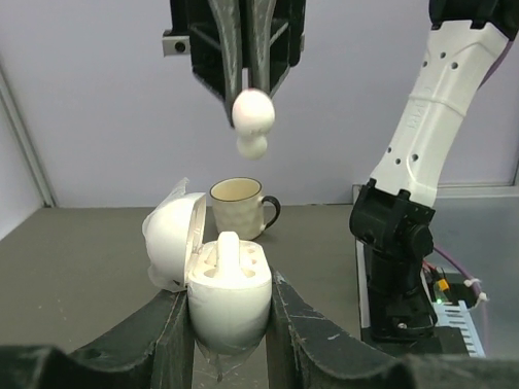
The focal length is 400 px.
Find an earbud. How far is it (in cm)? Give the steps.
Location: (253, 110)
Opposite edges: (253, 89), (253, 158)
Span in pixels = 158 − 89 = 69 px
Physical span ≈ 2.7 cm
Depth = focal length × physical span ÷ span in pixels = 400 × 2.7 ÷ 69 = 15.7 cm
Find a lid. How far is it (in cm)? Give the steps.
Location: (173, 228)
Opposite edges: (174, 198), (174, 290)
Span in pixels = 290 − 198 = 92 px
Physical span ≈ 2.6 cm
Depth = focal length × physical span ÷ span in pixels = 400 × 2.6 ÷ 92 = 11.3 cm
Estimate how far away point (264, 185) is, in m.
0.859
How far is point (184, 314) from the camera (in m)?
0.107
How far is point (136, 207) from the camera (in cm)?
88.4
